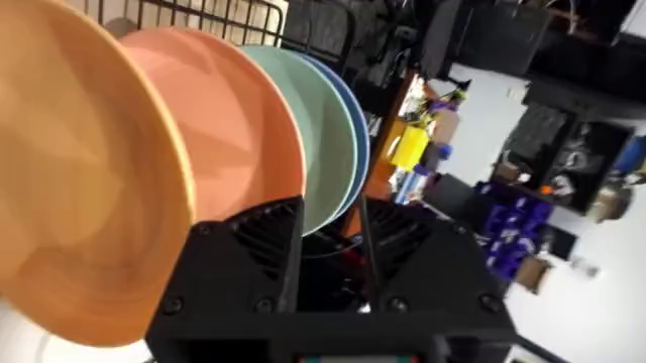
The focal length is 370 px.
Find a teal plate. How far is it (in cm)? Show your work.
Position in the image: (315, 100)
Endpoints: (285, 50), (338, 210)
Size in the image = √((338 - 285)² + (210 - 50)²) = 169 px
Real size ≈ 14.3 cm
Distance = focal length · real size / size in the image = 370 · 14.3 / 169 = 31.3 cm
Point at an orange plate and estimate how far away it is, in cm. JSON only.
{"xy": [220, 95], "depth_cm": 24.7}
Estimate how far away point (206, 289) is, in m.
0.12
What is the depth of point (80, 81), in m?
0.18
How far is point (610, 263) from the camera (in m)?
4.08
